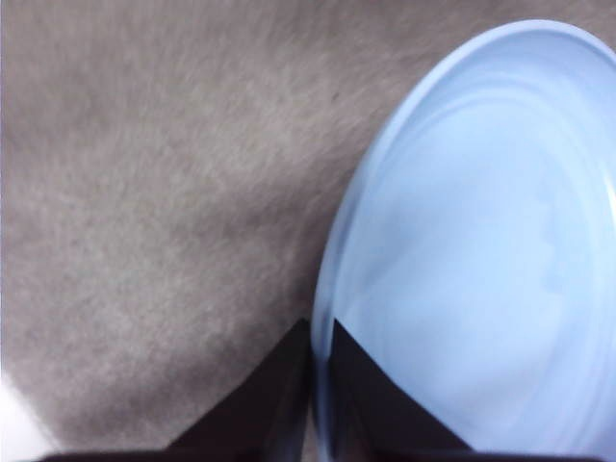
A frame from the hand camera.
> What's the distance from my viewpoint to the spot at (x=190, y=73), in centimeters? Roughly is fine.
about 15 centimeters
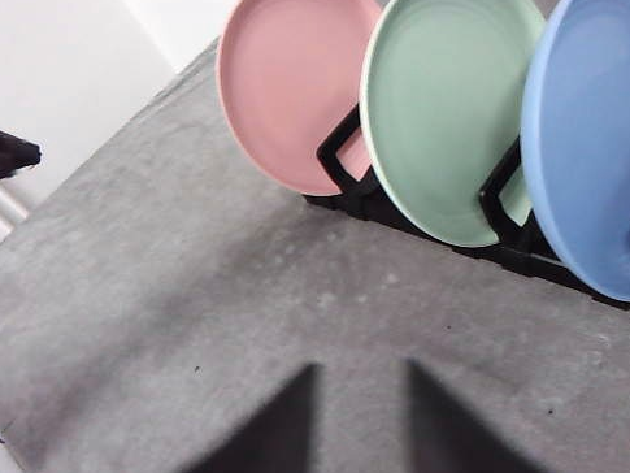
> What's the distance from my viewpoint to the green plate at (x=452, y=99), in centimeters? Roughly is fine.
about 43 centimeters
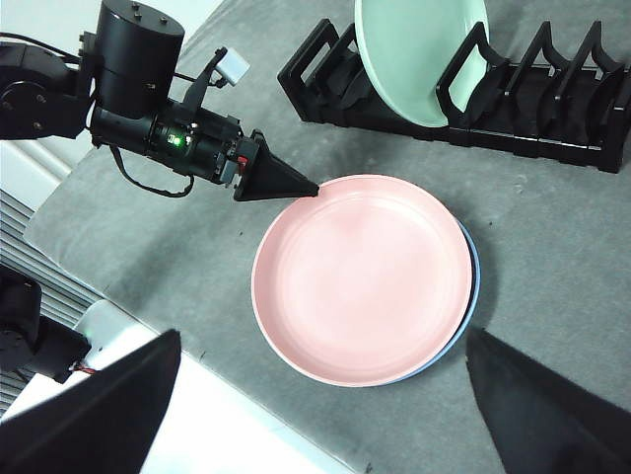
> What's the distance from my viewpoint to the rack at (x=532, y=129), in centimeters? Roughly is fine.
about 44 centimeters
